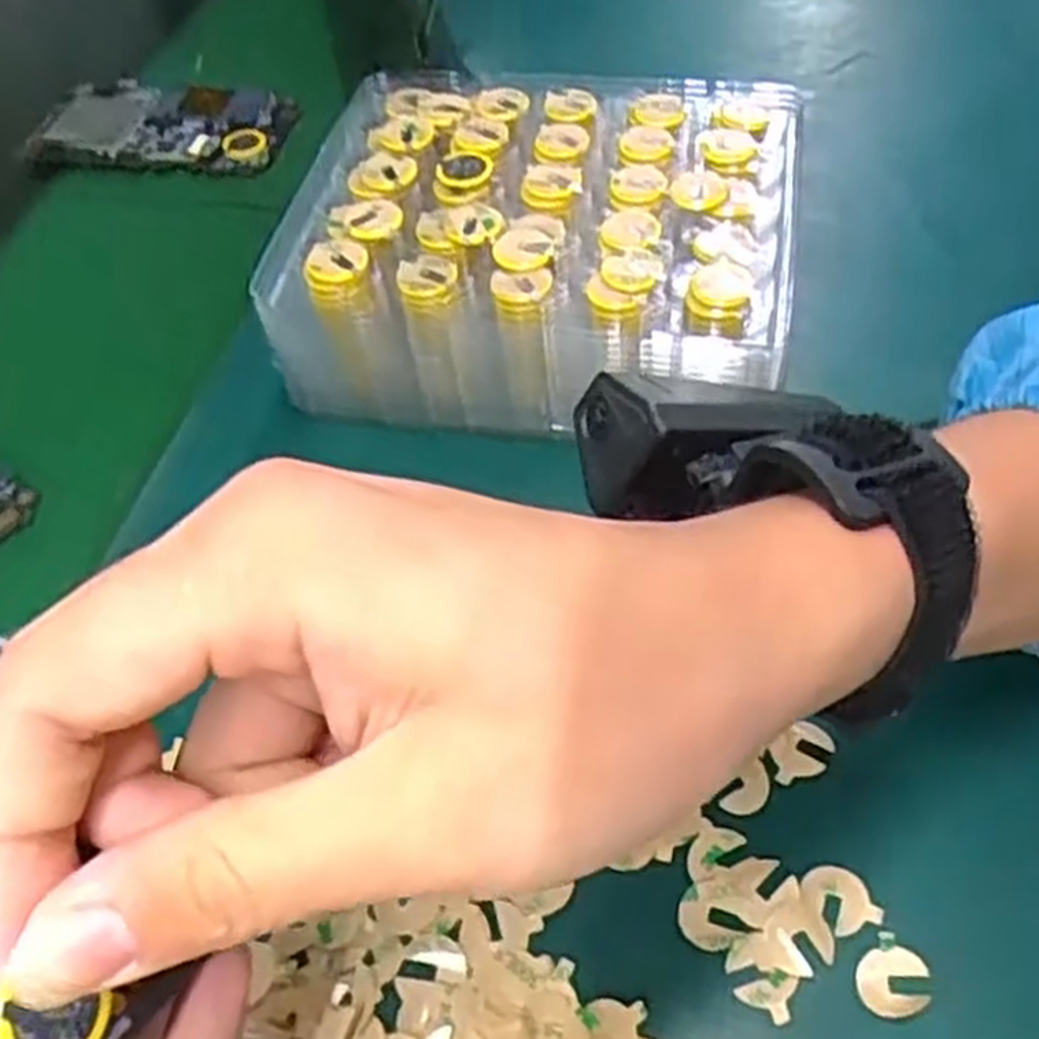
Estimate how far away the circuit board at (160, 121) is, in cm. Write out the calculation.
Opposite edges: (40, 123), (289, 133)
Physical span ≈ 12.0 cm
Span in pixels = √((289 − 40)² + (133 − 123)²) = 249 px
Focal length ≈ 1070 px
Distance from the camera = focal length × physical span / span in pixels = 1070 × 12.0 / 249 = 51.6 cm
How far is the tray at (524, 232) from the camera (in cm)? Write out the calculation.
Opposite edges: (252, 273), (793, 290)
Physical span ≈ 19.9 cm
Span in pixels = √((793 − 252)² + (290 − 273)²) = 541 px
Distance from the camera = focal length × physical span / span in pixels = 1070 × 19.9 / 541 = 39.4 cm
